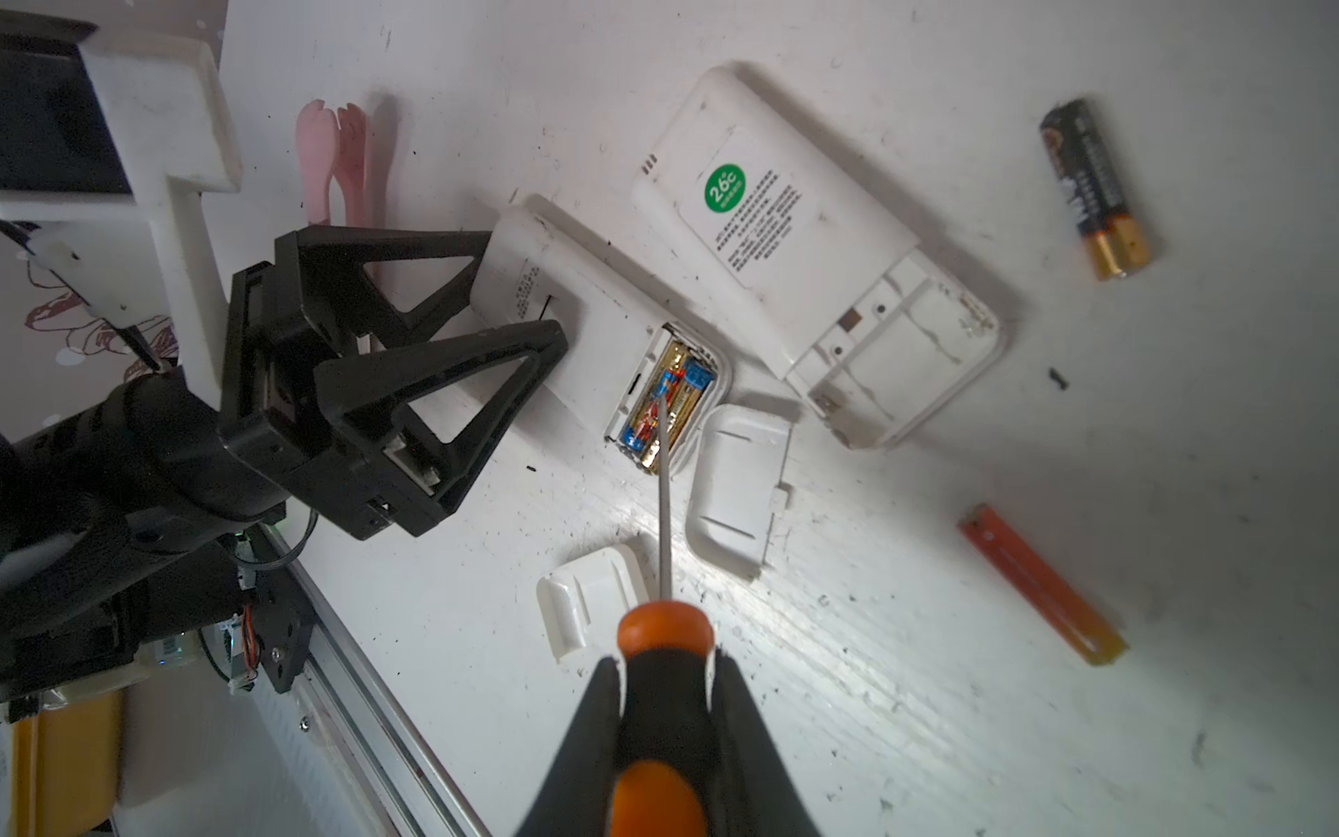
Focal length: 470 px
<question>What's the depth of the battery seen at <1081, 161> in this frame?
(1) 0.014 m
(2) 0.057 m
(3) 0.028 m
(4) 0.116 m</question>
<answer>4</answer>
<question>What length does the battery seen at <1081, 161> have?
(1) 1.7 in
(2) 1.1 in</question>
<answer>1</answer>
